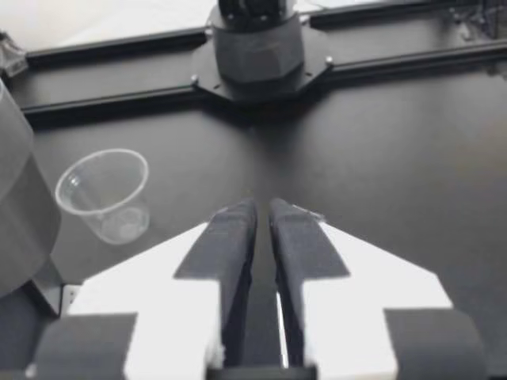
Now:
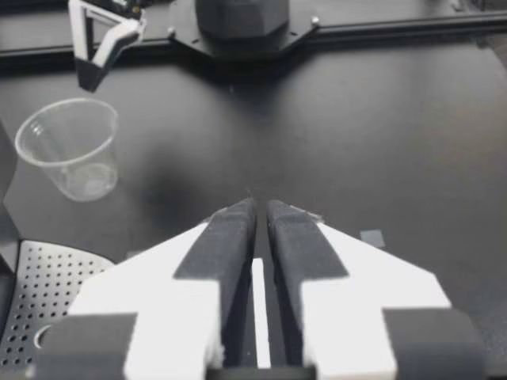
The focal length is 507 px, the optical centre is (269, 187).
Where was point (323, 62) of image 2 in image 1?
[339, 98]
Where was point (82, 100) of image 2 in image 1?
[114, 150]
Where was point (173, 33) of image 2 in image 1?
[196, 80]
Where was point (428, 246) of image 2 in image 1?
[446, 273]
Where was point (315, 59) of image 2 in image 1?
[331, 97]
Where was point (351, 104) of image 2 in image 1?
[366, 138]
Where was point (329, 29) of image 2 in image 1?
[343, 67]
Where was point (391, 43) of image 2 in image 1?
[404, 76]
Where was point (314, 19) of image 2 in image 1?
[328, 59]
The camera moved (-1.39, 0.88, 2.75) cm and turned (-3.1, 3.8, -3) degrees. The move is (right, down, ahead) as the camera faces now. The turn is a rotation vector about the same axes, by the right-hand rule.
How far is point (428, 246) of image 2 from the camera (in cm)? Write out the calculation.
Same point in image 1: (446, 273)
Lens distortion: small
Corrected for the turn = (446, 273) rotated by (3.1, -3.8, 3) degrees = (404, 252)
Parallax in x = 404 - 428 = -24 px
Pixels from centre = 404 - 269 = 135 px
Depth = (focal length * move right - pixels from centre * move ahead) / parallax = (507 * (-1.39) - 135 * 2.75) / (-24) = (-704.73 - 371.25) / (-24) = -1075.98 / (-24) = 44.8 cm
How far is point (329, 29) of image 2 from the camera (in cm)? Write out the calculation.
Same point in image 1: (343, 67)
Lens distortion: small
Corrected for the turn = (343, 67) rotated by (3.1, -3.8, 3) degrees = (317, 42)
Parallax in y = 42 - 29 = 13 px
Pixels from centre = 42 - 187 = -145 px
Depth = (focal length * move down - pixels from centre * move ahead) / parallax = (507 * 0.88 - (-145) * 2.75) / 13 = (446.16 - (-398.75)) / 13 = 844.91 / 13 = 65.0 cm
